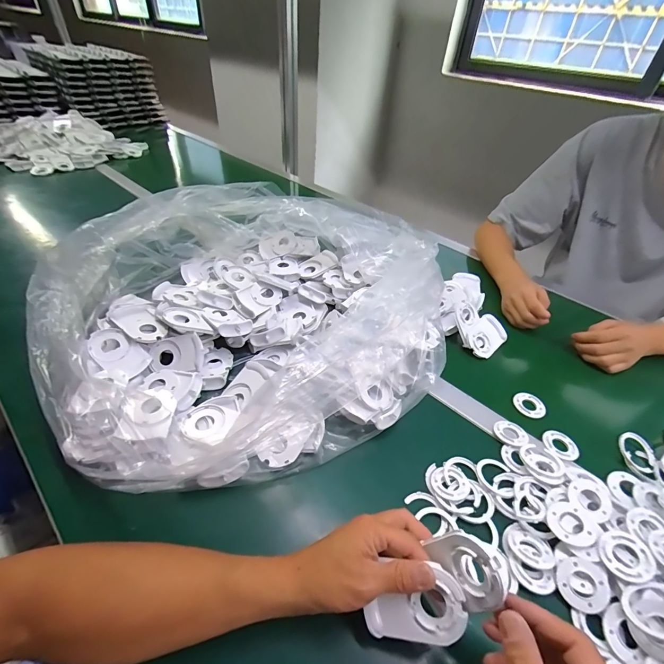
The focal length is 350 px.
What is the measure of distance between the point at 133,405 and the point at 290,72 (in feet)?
3.53

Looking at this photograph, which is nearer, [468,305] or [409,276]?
[409,276]

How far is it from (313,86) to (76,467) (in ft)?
4.86

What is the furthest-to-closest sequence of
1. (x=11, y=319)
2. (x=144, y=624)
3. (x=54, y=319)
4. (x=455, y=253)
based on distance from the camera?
(x=455, y=253) → (x=11, y=319) → (x=54, y=319) → (x=144, y=624)

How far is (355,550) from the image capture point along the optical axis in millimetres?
295

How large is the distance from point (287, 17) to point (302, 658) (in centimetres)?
133.0

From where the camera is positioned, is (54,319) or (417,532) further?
(54,319)

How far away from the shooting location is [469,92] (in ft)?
5.32

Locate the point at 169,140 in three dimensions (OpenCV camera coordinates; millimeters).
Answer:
(-825, -971, 1752)

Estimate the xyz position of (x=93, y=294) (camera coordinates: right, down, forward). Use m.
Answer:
(-0.423, -0.066, 0.611)

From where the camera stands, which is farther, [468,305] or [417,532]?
[468,305]

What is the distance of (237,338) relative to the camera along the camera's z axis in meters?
0.55

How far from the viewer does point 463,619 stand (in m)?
0.28

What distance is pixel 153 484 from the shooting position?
0.38 meters

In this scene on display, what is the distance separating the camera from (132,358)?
500mm

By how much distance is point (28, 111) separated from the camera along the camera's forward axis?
1392 millimetres

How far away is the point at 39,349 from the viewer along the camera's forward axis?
45.0 centimetres

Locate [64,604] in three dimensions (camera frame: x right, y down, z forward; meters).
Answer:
(-0.202, 0.207, 0.262)

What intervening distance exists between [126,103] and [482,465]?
2101mm

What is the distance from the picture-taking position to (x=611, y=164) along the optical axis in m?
0.68

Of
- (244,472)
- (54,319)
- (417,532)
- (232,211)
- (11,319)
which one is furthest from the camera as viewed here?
(232,211)

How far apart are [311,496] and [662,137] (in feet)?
2.82

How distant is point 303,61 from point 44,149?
907 mm
